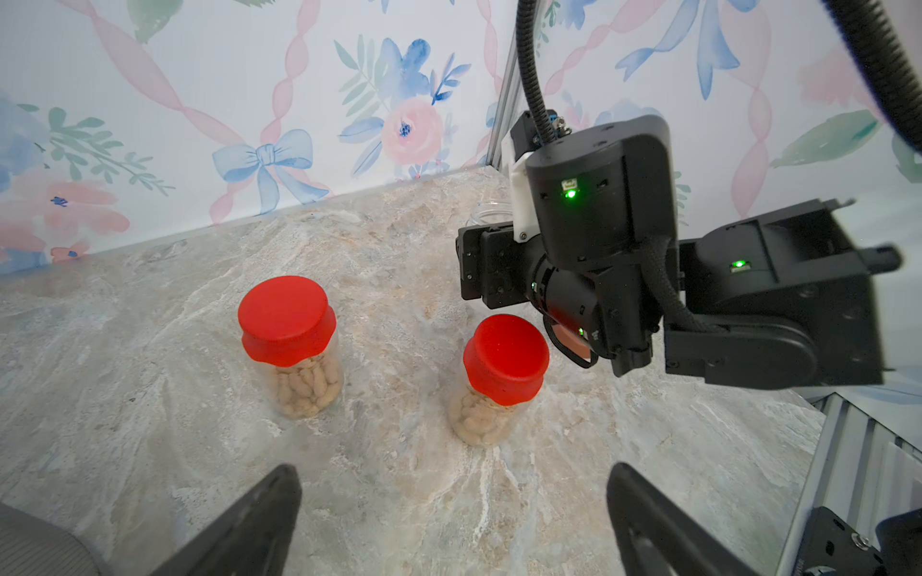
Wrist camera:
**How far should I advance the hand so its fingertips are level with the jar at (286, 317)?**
15 centimetres

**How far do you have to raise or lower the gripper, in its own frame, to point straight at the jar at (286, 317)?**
4 centimetres down

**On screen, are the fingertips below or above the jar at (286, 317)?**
Below

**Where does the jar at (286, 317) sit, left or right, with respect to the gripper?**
Left

